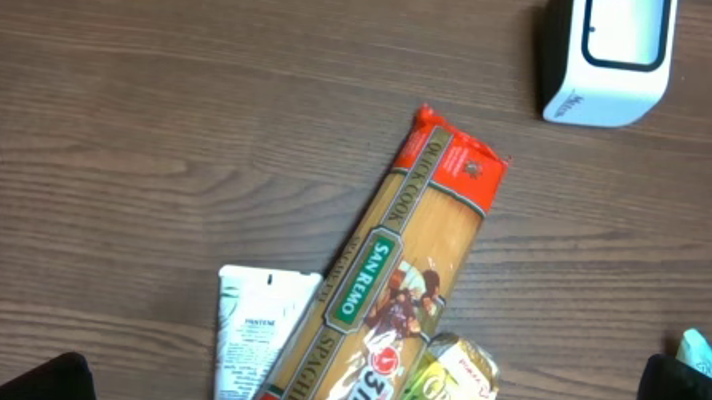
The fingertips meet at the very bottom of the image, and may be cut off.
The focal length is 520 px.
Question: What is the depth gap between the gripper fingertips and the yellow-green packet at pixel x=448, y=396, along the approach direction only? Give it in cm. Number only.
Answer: 17.9

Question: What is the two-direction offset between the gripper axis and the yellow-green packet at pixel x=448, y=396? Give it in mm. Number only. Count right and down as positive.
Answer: (60, 194)

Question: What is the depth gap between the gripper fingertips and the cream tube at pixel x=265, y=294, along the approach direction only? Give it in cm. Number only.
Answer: 23.3

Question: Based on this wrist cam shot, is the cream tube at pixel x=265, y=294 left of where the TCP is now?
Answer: yes

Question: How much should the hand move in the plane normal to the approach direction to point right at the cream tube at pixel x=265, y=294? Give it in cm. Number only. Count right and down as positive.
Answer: (-6.7, 15.2)

